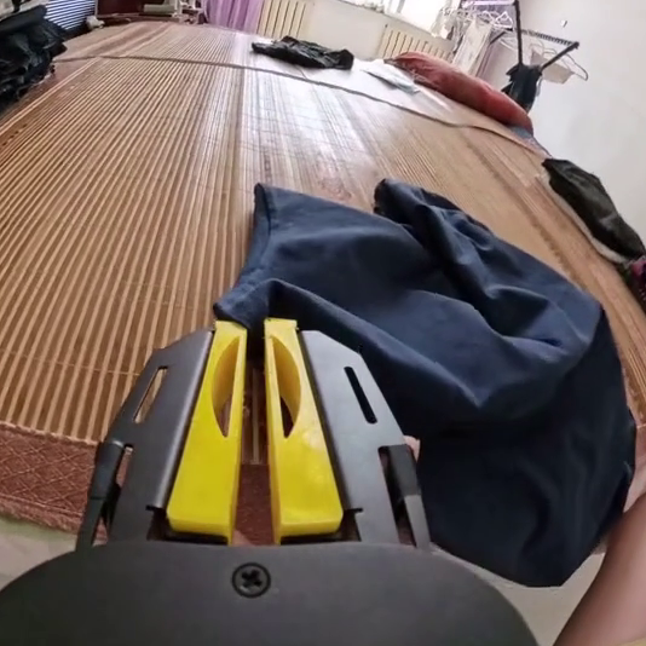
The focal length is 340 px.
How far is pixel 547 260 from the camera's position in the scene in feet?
2.291

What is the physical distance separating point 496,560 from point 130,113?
3.013ft

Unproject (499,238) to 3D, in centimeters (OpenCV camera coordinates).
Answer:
(28.1, -12.8, 50.4)

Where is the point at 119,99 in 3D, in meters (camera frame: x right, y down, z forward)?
(-0.426, -0.507, 0.569)

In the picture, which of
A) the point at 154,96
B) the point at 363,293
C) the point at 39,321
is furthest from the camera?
the point at 154,96

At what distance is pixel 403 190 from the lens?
51.8 cm

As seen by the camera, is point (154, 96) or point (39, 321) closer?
point (39, 321)

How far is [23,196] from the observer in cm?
32.4

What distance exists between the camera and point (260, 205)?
416mm

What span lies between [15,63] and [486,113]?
202.3 cm

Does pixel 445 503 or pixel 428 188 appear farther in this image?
pixel 428 188

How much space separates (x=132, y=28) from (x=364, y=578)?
2.217m

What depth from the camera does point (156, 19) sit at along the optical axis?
1.485m

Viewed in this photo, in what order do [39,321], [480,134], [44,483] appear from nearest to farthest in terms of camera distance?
[44,483] → [39,321] → [480,134]

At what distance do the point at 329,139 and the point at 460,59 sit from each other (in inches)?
153.79

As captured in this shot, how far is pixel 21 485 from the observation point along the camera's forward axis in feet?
0.543

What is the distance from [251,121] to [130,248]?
0.475 meters

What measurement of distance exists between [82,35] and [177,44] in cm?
73.9

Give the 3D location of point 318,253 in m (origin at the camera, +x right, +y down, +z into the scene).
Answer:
(-0.003, -0.077, 0.375)

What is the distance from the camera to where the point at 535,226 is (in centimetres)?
80.1

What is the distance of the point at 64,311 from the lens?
263mm

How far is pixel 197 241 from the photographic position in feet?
1.267

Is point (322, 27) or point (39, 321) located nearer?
point (39, 321)
